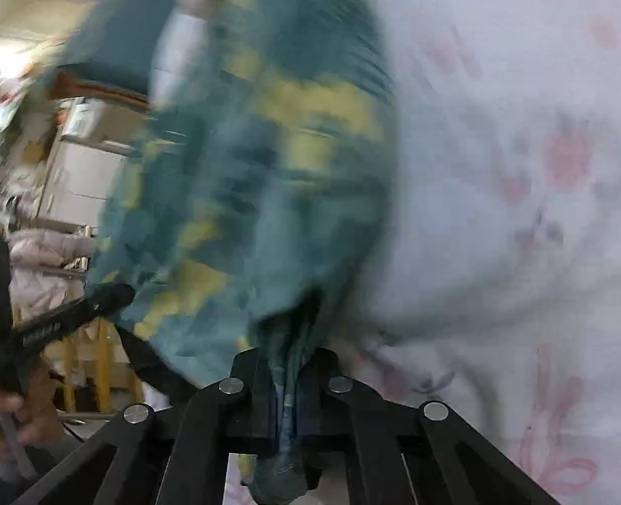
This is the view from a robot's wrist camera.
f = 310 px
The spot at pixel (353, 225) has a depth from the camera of 11.9 centimetres.
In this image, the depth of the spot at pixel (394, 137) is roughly 13.0 centimetres.
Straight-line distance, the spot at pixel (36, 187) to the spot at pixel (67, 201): 32.5 centimetres.
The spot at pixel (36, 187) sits 157.2 centimetres from the camera.
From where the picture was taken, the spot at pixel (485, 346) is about 9.3 centimetres away.
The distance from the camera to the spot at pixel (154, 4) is 41.1 centimetres.
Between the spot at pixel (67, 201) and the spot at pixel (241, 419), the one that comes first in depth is the spot at pixel (241, 419).
